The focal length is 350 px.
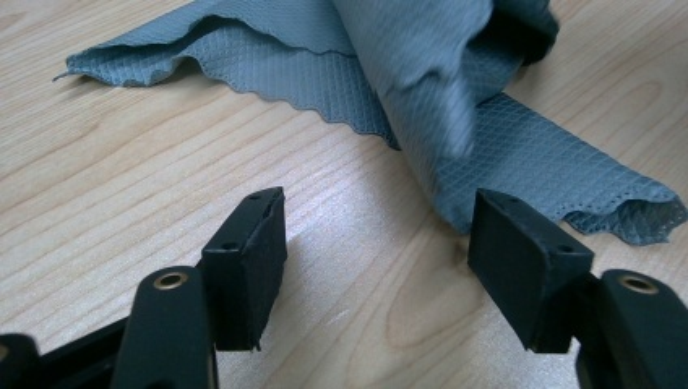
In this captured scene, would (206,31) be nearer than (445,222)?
No

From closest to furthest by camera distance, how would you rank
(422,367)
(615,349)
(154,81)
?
(615,349) < (422,367) < (154,81)

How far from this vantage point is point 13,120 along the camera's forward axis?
13.5 cm

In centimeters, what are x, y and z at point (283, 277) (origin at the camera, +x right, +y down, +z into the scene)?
(-1.8, 2.4, 10.4)

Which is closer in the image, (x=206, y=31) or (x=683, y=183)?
(x=683, y=183)

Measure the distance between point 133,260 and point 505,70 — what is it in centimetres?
15.0

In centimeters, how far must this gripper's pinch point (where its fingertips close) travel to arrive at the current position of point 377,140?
3.2

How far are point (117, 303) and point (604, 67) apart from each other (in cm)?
20.2

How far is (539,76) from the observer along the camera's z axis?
0.147m

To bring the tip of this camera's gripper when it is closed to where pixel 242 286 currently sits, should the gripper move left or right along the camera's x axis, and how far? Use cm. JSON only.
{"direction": "left", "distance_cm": 2.9}

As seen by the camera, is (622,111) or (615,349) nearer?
(615,349)

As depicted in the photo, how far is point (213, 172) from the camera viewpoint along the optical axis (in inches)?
4.84

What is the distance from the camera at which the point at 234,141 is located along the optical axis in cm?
13.0

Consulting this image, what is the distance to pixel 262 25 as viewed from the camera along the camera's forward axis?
0.492 ft

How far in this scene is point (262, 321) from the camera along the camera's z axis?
7.7 centimetres

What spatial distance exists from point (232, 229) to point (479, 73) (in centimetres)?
10.2

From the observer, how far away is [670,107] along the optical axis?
138 millimetres

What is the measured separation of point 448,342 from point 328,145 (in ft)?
0.248

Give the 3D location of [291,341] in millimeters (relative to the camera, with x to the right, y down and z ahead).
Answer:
(-14, 40, 95)

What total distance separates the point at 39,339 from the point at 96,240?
1.16 inches

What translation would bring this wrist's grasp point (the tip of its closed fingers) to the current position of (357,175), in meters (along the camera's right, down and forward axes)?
(-0.005, -0.014, 0.008)

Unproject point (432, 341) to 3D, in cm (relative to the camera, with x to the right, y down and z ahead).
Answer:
(2.4, 3.9, 9.5)

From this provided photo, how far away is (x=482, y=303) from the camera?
10.0 cm

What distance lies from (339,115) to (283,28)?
0.053m

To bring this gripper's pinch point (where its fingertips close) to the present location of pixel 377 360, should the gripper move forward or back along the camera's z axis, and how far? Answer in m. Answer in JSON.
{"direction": "back", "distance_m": 0.021}

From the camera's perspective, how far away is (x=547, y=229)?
0.222 ft

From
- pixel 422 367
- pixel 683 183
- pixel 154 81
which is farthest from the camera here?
pixel 154 81
